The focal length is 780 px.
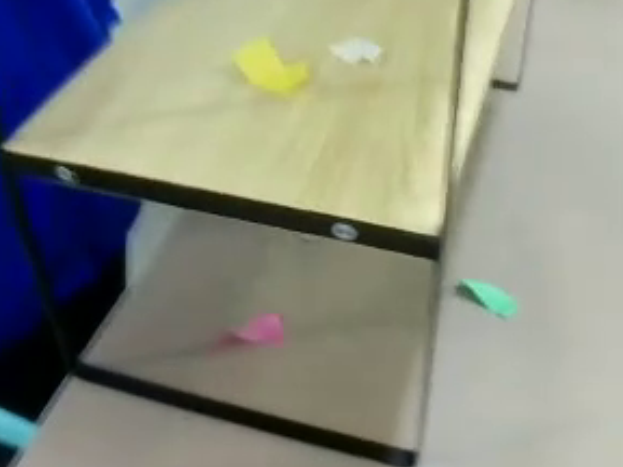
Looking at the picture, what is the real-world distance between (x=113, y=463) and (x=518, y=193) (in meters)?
0.34

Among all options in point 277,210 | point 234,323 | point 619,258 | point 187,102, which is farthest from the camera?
point 619,258

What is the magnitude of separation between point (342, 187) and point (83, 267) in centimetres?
46.5

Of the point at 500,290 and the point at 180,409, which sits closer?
the point at 180,409

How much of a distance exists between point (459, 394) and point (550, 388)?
5.4 cm

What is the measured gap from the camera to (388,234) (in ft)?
0.97

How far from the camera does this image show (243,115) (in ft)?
1.15

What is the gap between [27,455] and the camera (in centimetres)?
40.4

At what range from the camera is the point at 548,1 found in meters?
0.81

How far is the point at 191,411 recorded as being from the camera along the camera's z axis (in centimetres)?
42.6

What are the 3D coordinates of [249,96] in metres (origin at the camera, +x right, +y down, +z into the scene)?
(-0.029, -0.064, 0.362)

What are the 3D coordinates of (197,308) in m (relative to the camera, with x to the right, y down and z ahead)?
(-0.071, 0.046, 0.486)

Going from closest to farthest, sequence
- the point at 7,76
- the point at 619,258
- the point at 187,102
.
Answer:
the point at 187,102
the point at 619,258
the point at 7,76

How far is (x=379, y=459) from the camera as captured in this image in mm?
398

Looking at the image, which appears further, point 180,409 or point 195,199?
point 180,409

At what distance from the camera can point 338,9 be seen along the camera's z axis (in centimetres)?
43.1

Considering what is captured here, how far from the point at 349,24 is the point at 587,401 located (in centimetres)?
24.9

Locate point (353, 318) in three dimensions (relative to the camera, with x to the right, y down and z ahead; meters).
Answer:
(0.025, 0.052, 0.476)

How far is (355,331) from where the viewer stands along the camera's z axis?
1.534 ft

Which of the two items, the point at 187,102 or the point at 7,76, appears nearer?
the point at 187,102

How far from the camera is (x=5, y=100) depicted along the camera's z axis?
1.830ft

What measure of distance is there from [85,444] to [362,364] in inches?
6.45

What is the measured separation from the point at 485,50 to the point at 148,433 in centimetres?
27.3
